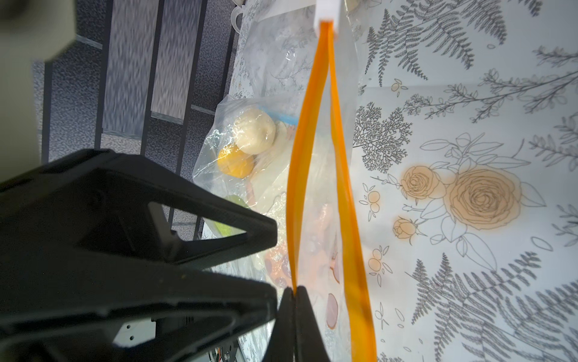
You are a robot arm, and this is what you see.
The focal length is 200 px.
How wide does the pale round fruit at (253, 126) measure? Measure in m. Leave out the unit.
0.07
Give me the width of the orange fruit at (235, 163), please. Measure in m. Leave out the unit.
0.06
